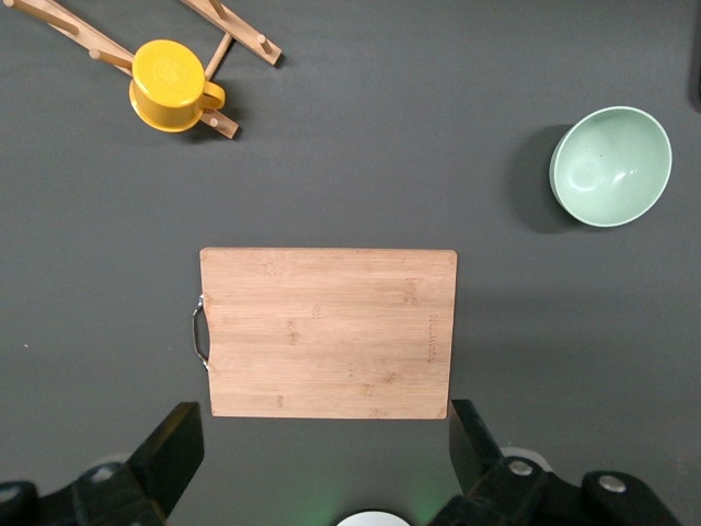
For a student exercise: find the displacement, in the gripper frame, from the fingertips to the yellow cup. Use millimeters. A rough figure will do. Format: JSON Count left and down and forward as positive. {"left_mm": 171, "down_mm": -213, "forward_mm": 274}
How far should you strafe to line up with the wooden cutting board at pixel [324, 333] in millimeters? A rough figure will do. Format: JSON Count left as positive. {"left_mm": 29}
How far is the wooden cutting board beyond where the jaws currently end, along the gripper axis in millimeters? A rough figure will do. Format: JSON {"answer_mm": 403}
